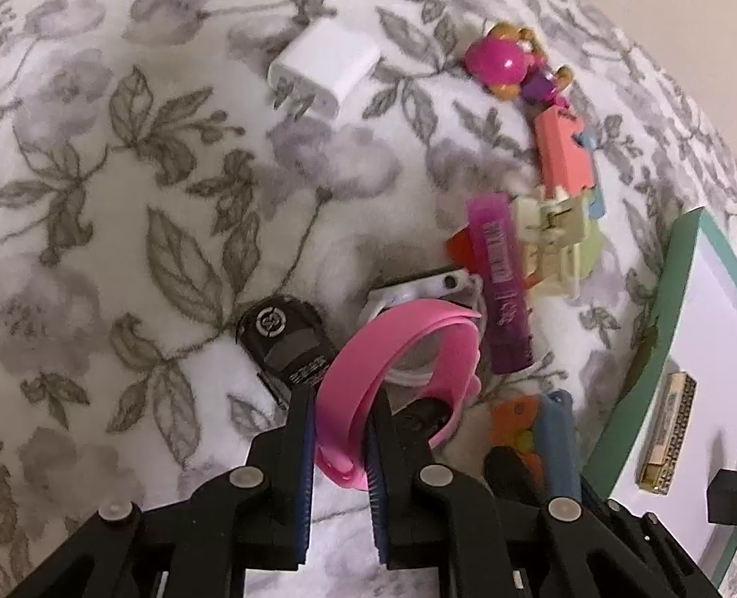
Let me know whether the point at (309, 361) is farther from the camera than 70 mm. Yes.
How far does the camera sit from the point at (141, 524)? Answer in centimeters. About 6.3 cm.
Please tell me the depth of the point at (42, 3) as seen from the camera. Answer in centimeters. About 17.0 cm.
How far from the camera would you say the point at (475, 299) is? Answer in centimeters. About 18.3 cm.
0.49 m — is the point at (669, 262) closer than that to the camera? Yes.
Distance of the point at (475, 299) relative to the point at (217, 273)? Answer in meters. About 0.114 m.
